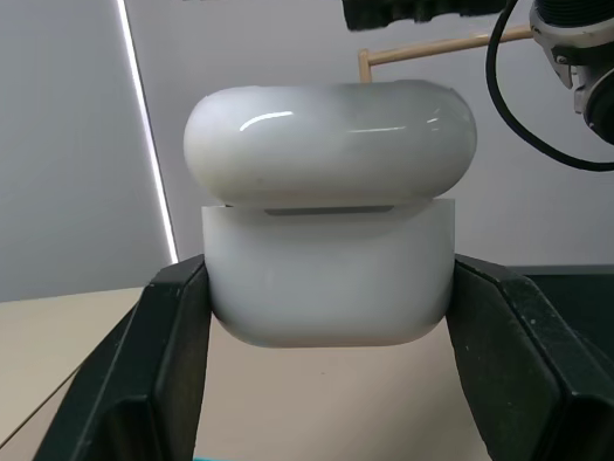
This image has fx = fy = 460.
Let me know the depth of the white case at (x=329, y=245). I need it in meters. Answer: I'd say 0.085 meters.
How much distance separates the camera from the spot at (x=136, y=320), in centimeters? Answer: Roughly 6.9 centimeters from the viewpoint.
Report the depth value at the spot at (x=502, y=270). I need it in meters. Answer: Around 0.083 meters.
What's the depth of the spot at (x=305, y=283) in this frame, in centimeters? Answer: About 8.6 centimeters from the camera.
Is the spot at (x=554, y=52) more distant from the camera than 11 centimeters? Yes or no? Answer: yes
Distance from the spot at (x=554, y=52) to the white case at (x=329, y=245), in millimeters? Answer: Just about 219 millimeters.
